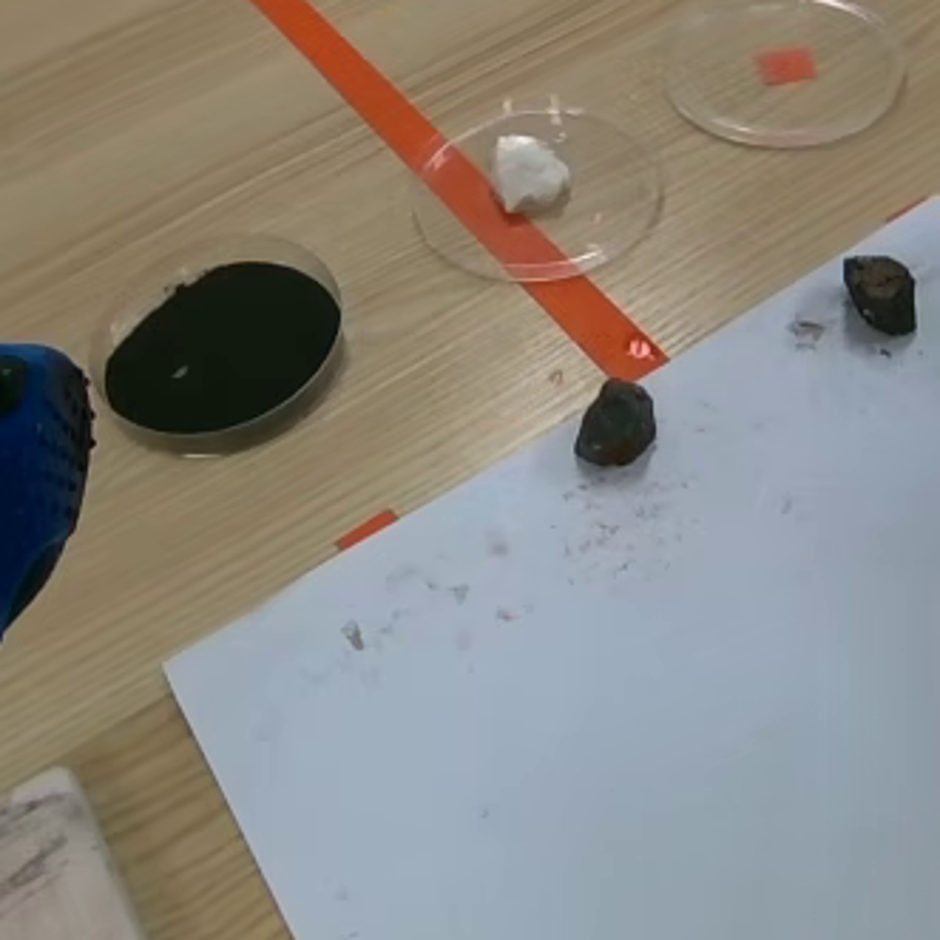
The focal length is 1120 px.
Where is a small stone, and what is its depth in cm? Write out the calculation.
Pixel: (617, 433)
Opposite edges: (608, 468), (628, 385)
Apparent size = sqrt((628 - 608)^2 + (468 - 385)^2) = 85 px
Real size ≈ 2.5 cm
Depth = focal length * real size / apparent size = 1120 * 2.5 / 85 = 32.9 cm
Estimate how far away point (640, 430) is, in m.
0.334
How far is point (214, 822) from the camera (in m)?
0.292
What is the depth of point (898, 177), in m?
0.400
